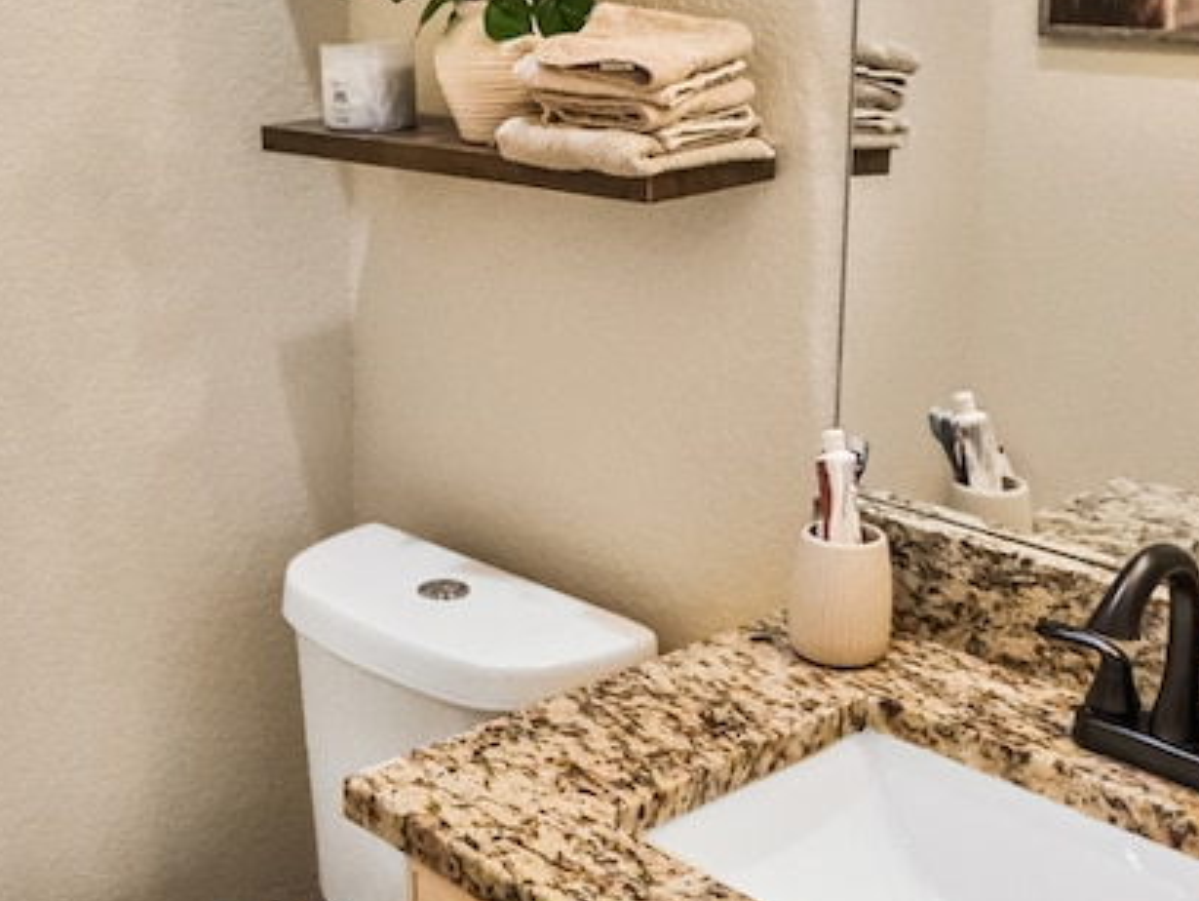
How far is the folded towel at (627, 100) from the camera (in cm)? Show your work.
Edge pixels: (527, 110), (755, 91)
Real size ≈ 19.2 cm
Size in pixels = √((755 − 527)² + (110 − 91)²) = 229 px
Focal length ≈ 1770 px
Distance from the camera = focal length × real size ÷ size in pixels = 1770 × 19.2 ÷ 229 = 148.4 cm
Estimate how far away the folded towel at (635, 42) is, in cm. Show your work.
Edge pixels: (524, 57), (752, 52)
Real size ≈ 19.2 cm
Size in pixels = √((752 − 524)² + (57 − 52)²) = 228 px
Distance from the camera = focal length × real size ÷ size in pixels = 1770 × 19.2 ÷ 228 = 149.1 cm
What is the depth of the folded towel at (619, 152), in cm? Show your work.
Edge pixels: (497, 137), (773, 159)
Real size ≈ 23.2 cm
Size in pixels = √((773 − 497)² + (159 − 137)²) = 277 px
Distance from the camera = focal length × real size ÷ size in pixels = 1770 × 23.2 ÷ 277 = 148.2 cm
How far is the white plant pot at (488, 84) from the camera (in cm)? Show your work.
Edge pixels: (478, 6), (478, 145)
Real size ≈ 12.8 cm
Size in pixels = 145 − 6 = 139 px
Distance from the camera = focal length × real size ÷ size in pixels = 1770 × 12.8 ÷ 139 = 163.0 cm
